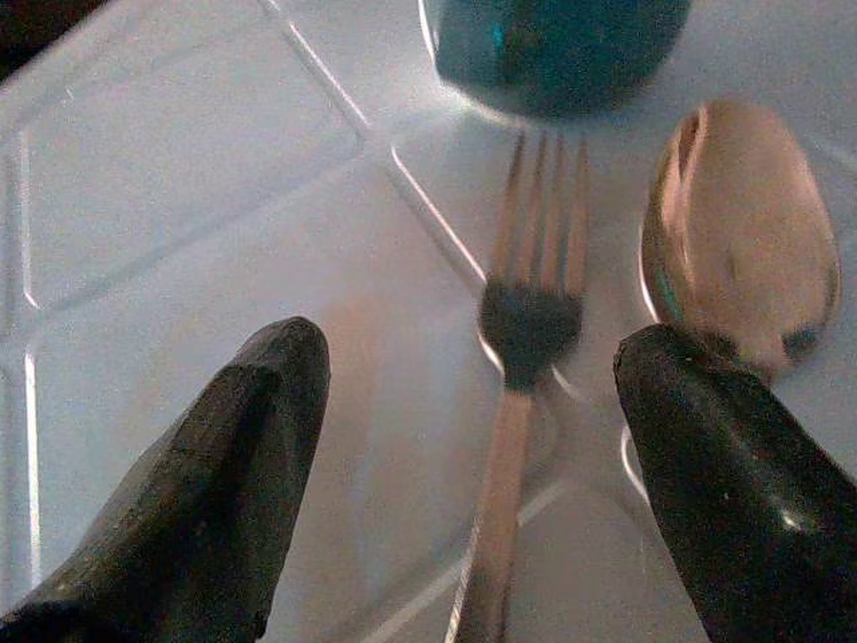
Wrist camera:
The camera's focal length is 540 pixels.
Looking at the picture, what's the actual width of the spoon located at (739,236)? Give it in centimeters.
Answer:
Something like 4.1 centimeters.
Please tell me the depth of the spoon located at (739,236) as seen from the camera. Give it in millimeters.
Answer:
It's about 106 millimeters away.
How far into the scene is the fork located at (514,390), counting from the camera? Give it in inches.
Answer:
Somewhere near 4.2 inches.
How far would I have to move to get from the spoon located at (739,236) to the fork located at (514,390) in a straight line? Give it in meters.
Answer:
It comes to 0.054 meters.
